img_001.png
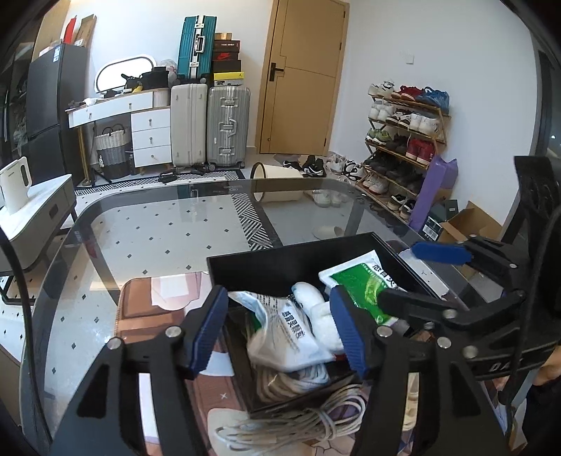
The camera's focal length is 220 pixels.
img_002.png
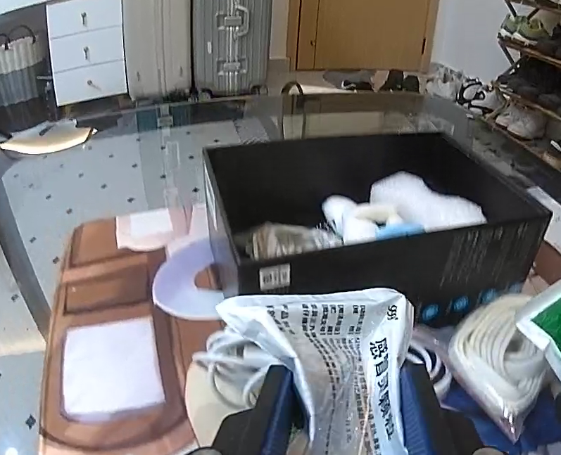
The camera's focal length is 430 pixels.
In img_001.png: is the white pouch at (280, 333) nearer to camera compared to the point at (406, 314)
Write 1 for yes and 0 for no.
0

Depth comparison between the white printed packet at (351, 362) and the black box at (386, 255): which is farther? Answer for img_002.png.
The black box.

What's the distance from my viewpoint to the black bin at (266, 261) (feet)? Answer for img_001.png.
I'd say 0.6 feet.

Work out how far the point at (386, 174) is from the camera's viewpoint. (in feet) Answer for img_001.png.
Somewhere near 4.9 feet.

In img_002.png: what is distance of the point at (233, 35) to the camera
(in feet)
5.7 feet from the camera.

